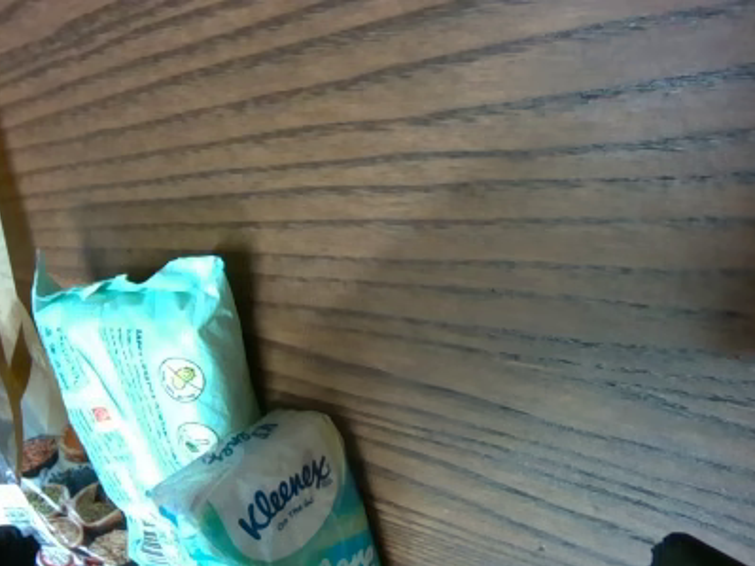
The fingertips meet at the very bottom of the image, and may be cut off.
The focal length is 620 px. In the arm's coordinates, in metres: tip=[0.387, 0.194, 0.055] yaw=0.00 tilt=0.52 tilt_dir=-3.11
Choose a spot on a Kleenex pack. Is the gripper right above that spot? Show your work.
Kleenex pack: pixel (288, 549)
Spot straight below the gripper: (492, 388)
Error right in the picture ≈ -0.037 m
Error up in the picture ≈ -0.041 m
Picture right, in the arm's axes = (cos(yaw), sin(yaw)) = (cos(0.00), sin(0.00)) = (1.000, 0.000)
Picture up, in the arm's axes = (-sin(yaw), cos(yaw)) = (0.000, 1.000)
Move = error right × picture right + error up × picture up = -0.037 × (1.000, 0.000) + (-0.041) × (0.000, 1.000) = (-0.037, -0.041) m
Target = tip + move = (0.387, 0.194) + (-0.037, -0.041) = (0.350, 0.153) m
Distance to move = √((-0.037)² + (-0.041)²) = 0.055 m
Lined up (within 0.02 m)? 0.055 ≥ 0.02, so no
